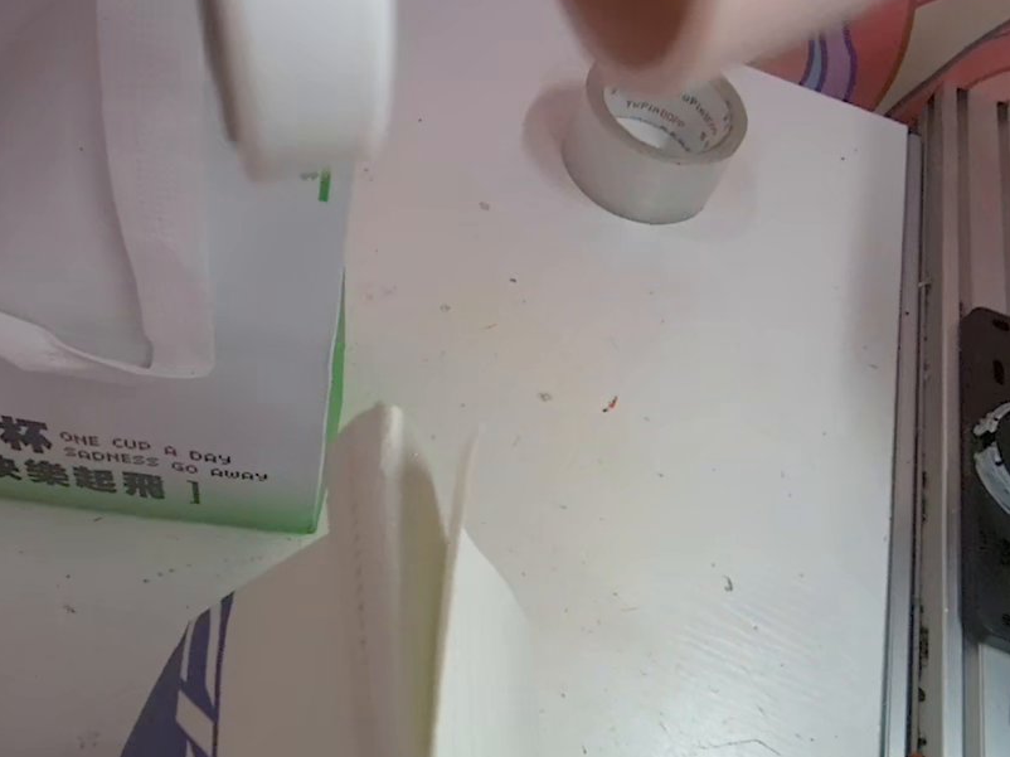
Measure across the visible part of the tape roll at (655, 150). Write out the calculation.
True size ~ 10.1 cm
Edge pixels: (559, 143), (736, 152)
Size in the image = sqrt((736 - 559)**2 + (152 - 143)**2) = 177 px
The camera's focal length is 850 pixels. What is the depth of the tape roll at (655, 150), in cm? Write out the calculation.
Depth = focal length * true size / size in the image = 850 * 10.1 / 177 = 48.5 cm
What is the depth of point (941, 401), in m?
0.47
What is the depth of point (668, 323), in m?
0.48
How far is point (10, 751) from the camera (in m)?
0.33
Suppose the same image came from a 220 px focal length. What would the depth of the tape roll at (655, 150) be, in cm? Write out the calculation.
Depth = focal length * true size / size in the image = 220 * 10.1 / 177 = 12.6 cm
